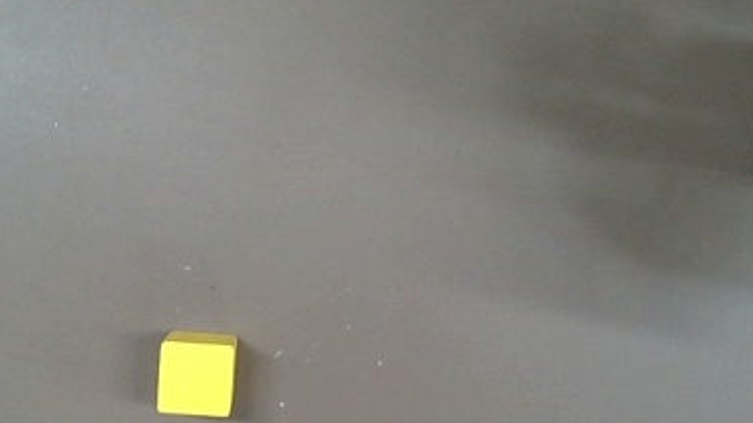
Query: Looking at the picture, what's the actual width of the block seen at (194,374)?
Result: 5 cm.
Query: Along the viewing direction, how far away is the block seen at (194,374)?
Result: 53 cm.
